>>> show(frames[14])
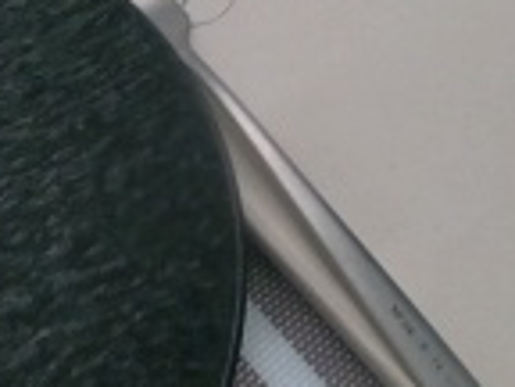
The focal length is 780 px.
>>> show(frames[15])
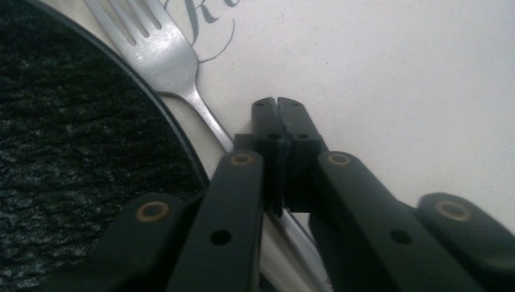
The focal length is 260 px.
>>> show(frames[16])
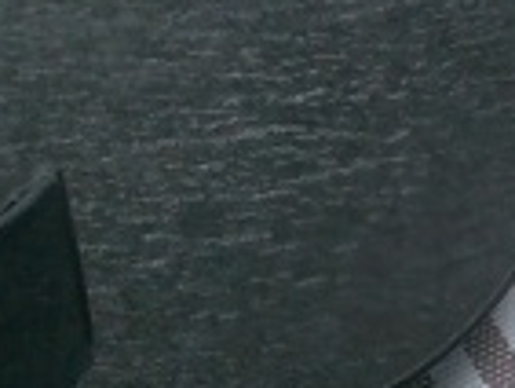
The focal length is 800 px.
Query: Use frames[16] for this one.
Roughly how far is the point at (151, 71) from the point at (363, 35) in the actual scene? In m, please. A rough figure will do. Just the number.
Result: 0.06
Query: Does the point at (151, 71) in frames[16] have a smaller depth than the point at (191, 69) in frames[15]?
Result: No
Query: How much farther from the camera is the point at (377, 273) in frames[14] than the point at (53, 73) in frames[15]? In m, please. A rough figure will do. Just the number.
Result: 0.12
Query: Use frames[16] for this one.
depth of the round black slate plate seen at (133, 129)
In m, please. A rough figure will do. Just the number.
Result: 0.22
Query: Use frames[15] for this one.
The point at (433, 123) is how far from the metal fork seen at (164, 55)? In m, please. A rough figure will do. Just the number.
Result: 0.12
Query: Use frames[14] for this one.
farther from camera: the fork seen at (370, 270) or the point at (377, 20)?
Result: point at (377, 20)
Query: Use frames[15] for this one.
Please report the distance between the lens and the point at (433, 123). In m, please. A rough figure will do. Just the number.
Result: 0.12
